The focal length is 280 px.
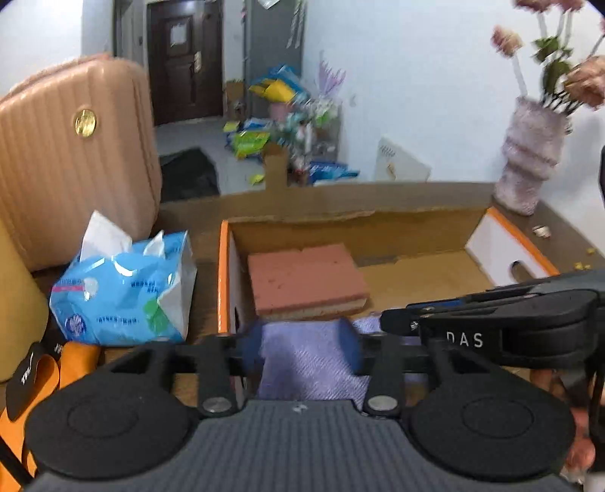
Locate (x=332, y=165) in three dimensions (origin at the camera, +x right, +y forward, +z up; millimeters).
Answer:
(207, 1816, 580)

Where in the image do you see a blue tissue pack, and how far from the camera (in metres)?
(121, 291), 0.195 metres

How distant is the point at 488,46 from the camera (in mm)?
578

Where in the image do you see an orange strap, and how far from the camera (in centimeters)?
(72, 363), 17.2 centimeters

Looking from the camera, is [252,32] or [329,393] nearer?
[329,393]

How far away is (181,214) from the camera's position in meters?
0.388

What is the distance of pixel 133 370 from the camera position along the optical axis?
75 mm

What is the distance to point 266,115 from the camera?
8.427 feet

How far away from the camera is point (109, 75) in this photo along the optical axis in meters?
0.181

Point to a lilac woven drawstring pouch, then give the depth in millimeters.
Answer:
(310, 363), 175 millimeters

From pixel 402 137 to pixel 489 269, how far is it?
3.535 feet

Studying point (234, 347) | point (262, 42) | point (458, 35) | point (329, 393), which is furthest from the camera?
point (262, 42)

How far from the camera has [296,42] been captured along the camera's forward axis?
218.6cm

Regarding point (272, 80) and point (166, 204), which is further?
point (272, 80)

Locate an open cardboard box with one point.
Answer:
(340,223)

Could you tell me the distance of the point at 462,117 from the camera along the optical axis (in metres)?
0.810

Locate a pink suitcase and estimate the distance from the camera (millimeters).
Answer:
(68, 158), 202 millimeters

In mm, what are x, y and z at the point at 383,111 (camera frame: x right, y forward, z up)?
(425, 1291, 731)

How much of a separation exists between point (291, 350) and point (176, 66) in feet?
15.065

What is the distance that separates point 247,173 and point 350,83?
113.7 cm

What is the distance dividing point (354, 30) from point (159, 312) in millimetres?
1865

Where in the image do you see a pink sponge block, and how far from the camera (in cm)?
(306,279), 25.1 cm

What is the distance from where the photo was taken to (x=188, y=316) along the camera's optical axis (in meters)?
0.236
